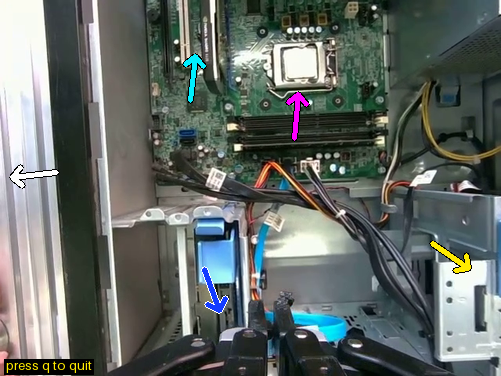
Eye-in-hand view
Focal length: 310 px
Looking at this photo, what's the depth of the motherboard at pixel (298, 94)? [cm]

32.4 centimeters

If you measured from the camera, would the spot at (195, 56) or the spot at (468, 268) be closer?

the spot at (468, 268)

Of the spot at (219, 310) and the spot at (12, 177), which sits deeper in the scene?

the spot at (12, 177)

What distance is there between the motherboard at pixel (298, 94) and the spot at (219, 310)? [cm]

22.8 centimeters

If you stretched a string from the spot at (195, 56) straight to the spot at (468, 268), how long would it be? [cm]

29.9 centimeters

